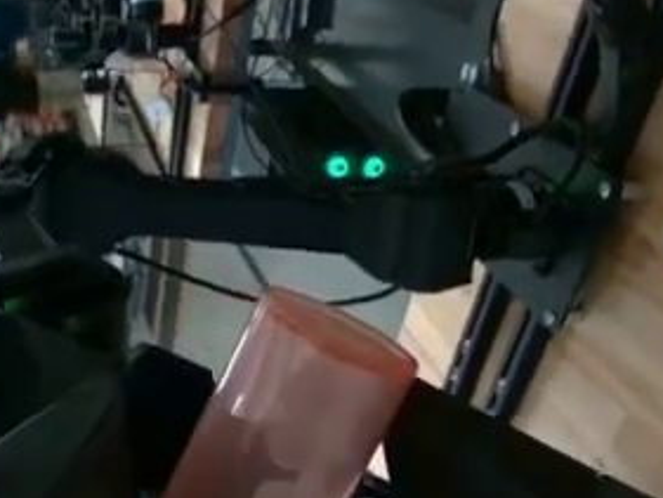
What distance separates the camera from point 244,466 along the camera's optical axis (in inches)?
3.80

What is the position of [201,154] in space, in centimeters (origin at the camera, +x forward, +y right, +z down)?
(166.7, -28.9, -20.7)

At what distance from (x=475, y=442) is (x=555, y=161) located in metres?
0.535

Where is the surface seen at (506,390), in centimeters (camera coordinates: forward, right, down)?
(68.3, 14.5, 12.2)

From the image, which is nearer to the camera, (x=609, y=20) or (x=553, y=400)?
(x=609, y=20)

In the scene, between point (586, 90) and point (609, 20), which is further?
point (586, 90)

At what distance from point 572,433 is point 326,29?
236.9 cm

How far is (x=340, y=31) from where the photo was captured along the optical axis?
2.751 metres

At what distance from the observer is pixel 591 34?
580 mm

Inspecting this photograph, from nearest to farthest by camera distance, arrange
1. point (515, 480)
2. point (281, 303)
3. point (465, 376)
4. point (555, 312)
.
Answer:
point (515, 480), point (281, 303), point (555, 312), point (465, 376)

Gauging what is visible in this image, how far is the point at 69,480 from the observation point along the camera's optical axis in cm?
7.0

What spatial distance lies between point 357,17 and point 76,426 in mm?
2673

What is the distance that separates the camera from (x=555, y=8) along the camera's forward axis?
634 millimetres

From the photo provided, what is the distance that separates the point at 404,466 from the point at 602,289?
1.751 feet

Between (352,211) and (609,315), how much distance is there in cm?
20.4

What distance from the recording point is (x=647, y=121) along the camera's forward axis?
561 millimetres

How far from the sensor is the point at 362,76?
2.615 m

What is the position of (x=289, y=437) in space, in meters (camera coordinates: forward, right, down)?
(0.096, -0.006, 0.024)

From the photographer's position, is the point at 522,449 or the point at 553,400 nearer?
the point at 522,449

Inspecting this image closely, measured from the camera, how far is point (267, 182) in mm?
556

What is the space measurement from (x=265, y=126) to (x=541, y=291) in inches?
67.93

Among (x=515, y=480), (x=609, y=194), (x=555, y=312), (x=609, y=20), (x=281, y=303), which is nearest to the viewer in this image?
(x=515, y=480)

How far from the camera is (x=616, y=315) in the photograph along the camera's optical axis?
0.589 metres
